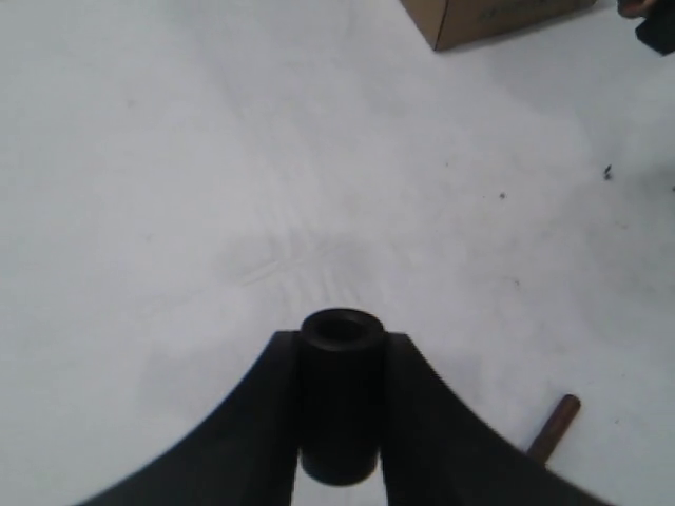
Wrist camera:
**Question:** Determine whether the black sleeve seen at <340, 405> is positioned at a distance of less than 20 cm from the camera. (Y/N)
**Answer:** Y.

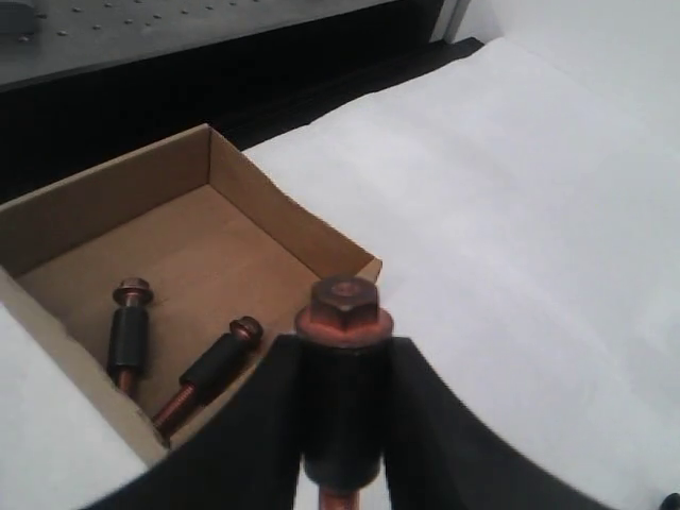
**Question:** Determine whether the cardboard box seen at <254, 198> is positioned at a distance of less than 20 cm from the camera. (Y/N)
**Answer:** N.

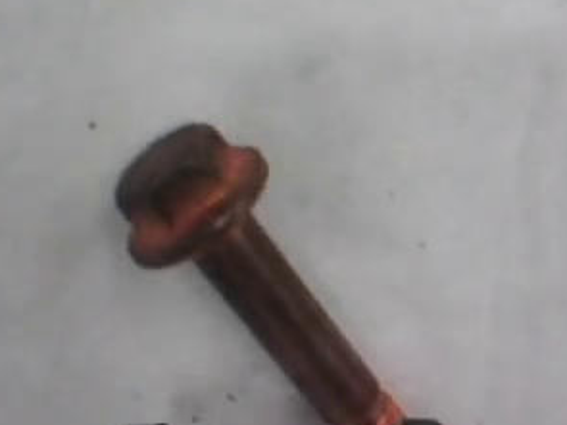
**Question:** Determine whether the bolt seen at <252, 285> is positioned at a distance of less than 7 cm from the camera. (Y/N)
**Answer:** N.

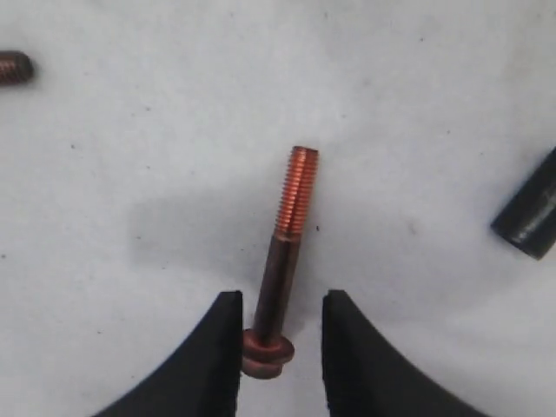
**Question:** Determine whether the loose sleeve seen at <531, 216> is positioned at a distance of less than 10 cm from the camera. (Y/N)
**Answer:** N.

